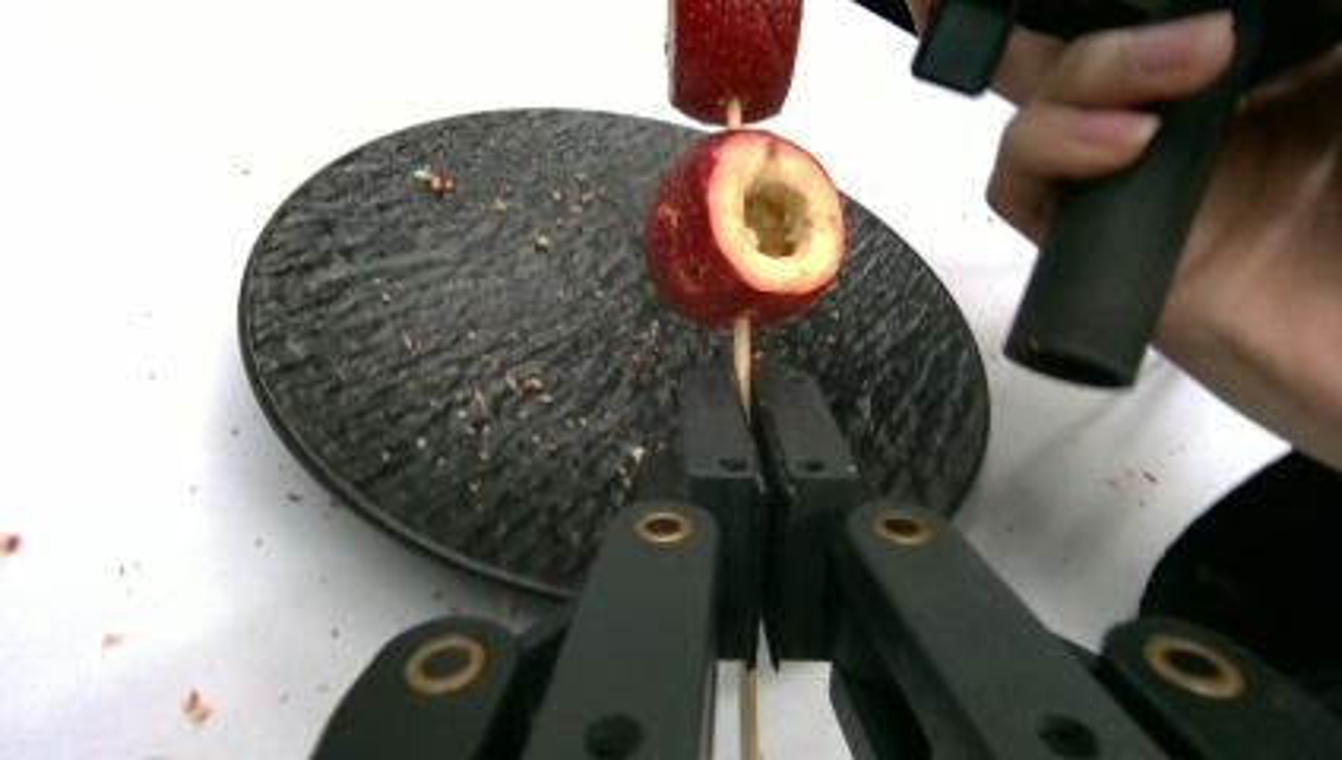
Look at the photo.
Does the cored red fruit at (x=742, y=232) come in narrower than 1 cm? nope
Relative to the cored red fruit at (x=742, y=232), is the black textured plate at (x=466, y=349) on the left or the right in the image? left
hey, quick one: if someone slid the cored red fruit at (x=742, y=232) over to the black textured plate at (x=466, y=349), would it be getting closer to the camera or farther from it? farther
